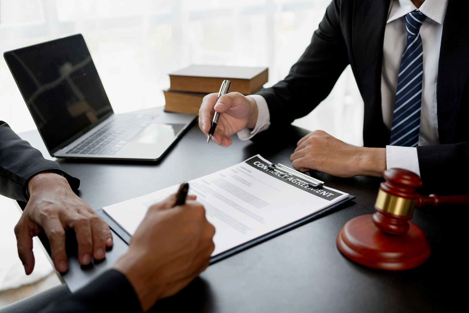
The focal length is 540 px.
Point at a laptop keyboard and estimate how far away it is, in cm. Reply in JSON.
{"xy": [112, 135], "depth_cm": 93.5}
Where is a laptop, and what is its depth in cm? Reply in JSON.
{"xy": [85, 107], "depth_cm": 96.4}
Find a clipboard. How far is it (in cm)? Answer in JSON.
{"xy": [261, 238], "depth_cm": 63.6}
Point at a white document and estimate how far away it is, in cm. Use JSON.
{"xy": [239, 201], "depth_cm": 70.3}
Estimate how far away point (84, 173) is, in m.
0.81
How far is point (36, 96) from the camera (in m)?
0.84
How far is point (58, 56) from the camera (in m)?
0.92
